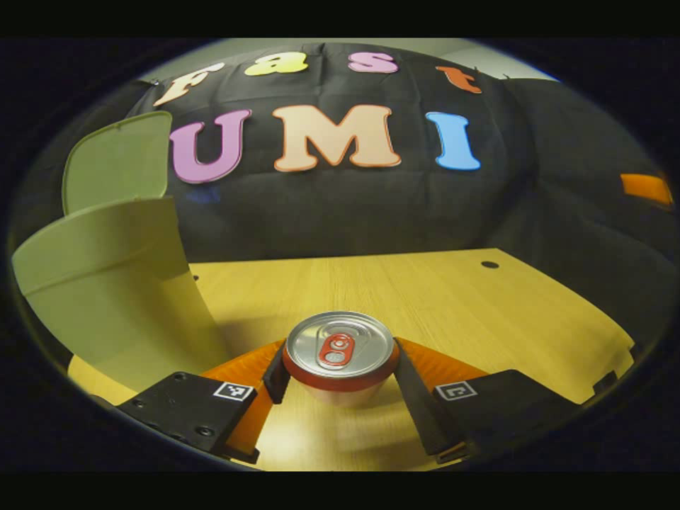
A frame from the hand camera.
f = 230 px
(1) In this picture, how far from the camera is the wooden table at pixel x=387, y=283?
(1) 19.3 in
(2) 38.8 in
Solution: 1
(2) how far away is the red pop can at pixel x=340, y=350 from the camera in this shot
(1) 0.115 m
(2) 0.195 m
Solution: 1
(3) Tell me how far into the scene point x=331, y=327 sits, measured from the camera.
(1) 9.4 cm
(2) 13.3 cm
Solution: 2
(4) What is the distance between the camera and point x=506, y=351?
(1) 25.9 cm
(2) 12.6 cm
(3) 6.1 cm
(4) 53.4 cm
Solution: 1
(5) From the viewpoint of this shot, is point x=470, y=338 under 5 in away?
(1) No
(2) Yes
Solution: 1
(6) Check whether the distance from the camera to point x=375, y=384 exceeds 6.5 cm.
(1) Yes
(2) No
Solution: 1
